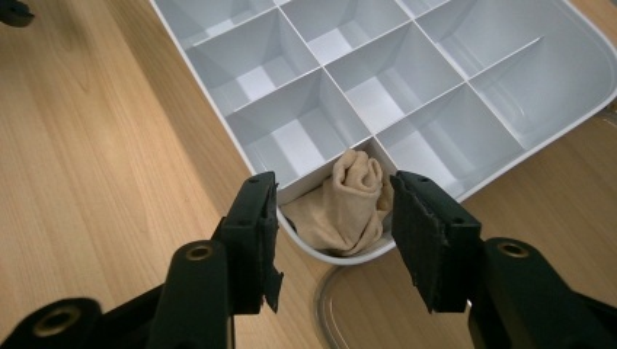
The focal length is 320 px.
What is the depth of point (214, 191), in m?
0.253
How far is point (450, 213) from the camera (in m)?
0.074
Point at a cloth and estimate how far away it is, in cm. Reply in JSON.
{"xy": [336, 214], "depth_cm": 19.6}
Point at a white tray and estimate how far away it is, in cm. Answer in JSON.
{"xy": [440, 83], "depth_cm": 24.2}
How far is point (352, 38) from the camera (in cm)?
29.4
